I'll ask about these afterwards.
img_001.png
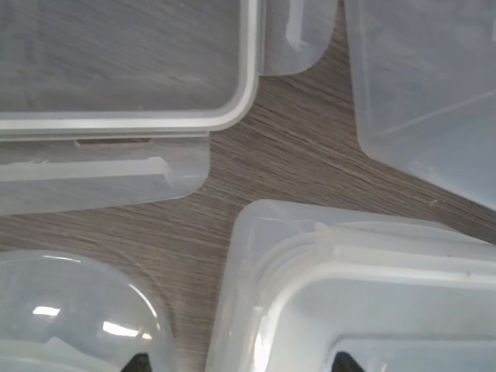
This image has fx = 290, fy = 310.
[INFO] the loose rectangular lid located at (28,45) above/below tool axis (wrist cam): 9 centimeters up
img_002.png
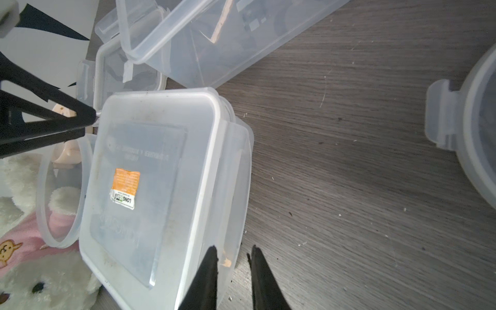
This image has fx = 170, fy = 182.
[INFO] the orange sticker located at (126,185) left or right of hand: left
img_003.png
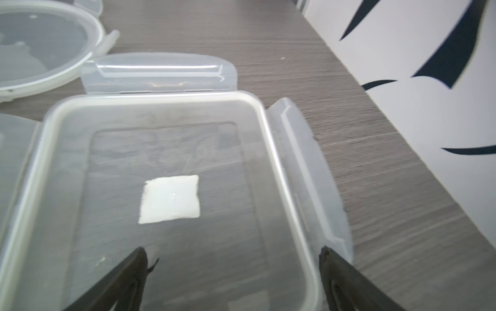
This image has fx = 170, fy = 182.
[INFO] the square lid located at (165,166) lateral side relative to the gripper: left
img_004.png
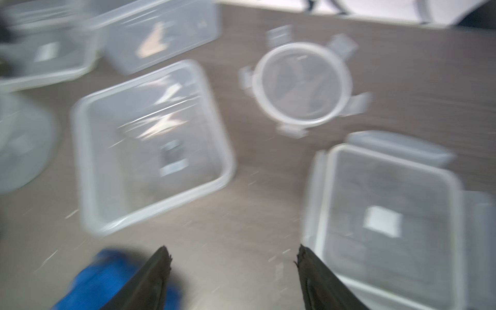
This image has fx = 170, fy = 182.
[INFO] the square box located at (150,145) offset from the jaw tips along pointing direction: 20 centimeters
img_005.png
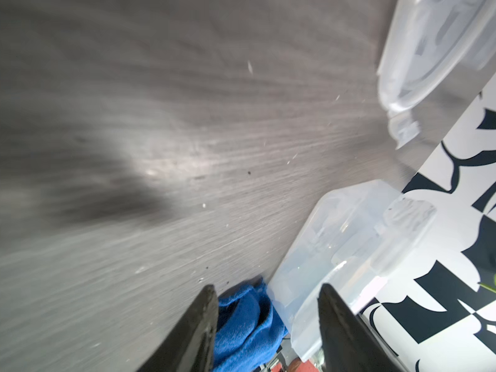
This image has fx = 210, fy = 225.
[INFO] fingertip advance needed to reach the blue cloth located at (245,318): 5 centimeters
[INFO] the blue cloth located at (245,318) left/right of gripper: left
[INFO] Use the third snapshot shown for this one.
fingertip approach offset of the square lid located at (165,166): 6 centimeters
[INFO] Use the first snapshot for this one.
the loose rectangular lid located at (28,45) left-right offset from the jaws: 8 centimeters left
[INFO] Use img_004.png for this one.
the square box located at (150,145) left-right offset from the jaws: 16 centimeters left
